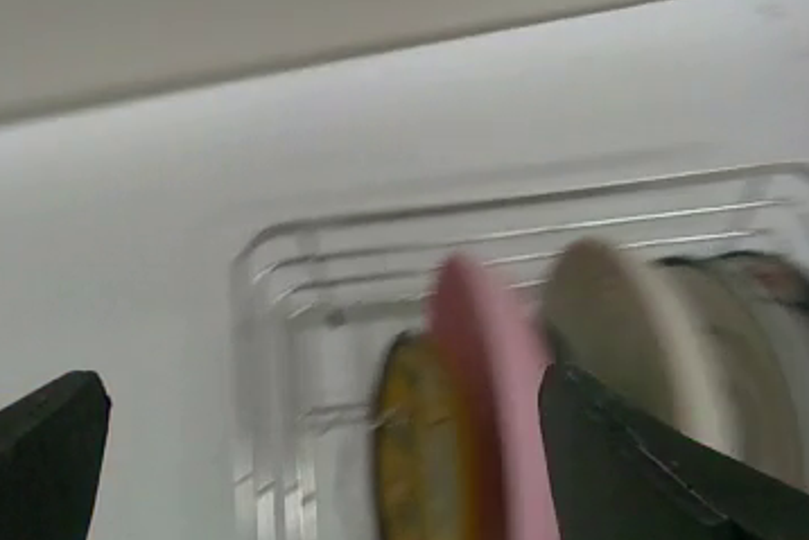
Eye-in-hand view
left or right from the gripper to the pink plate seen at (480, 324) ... right
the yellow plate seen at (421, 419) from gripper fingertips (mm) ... 287
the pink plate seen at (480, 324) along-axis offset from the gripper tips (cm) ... 13.6
